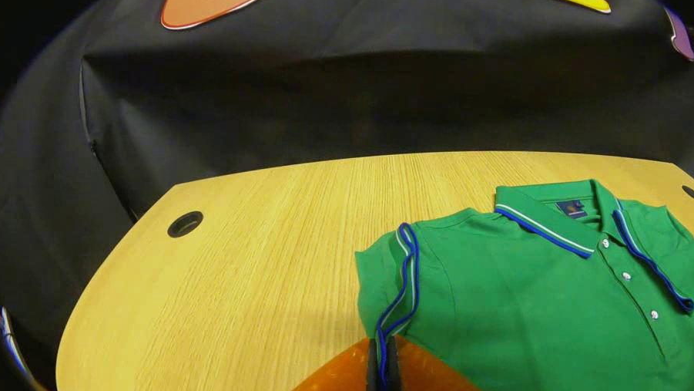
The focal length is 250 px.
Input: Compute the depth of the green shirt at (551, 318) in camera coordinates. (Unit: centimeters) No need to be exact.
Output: 10 centimeters
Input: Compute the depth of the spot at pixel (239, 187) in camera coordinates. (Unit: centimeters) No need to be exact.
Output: 30 centimeters
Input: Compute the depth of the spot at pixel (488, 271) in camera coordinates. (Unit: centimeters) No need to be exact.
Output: 14 centimeters
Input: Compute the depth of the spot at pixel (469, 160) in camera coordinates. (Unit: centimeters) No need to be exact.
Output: 28 centimeters
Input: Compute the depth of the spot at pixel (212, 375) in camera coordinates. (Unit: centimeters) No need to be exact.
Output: 10 centimeters
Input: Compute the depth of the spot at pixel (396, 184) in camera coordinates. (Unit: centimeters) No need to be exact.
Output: 25 centimeters
